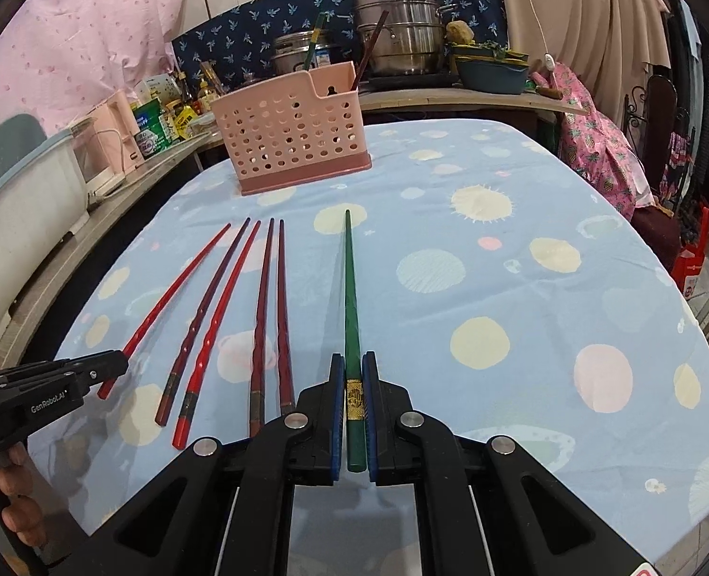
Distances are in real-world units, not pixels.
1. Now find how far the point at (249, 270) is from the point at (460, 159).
289 mm.
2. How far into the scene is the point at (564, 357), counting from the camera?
133 mm.
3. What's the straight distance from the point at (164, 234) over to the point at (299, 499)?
393 mm.
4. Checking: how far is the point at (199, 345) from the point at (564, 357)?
243 mm.
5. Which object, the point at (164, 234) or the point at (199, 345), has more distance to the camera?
The point at (164, 234).
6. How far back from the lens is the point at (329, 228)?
267 mm.
